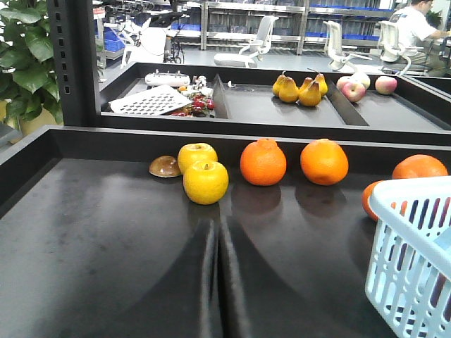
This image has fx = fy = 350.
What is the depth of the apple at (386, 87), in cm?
145.8
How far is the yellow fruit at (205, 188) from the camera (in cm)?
66.8
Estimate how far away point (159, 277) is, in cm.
47.1
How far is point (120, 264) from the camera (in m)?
0.491
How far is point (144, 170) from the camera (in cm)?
75.8
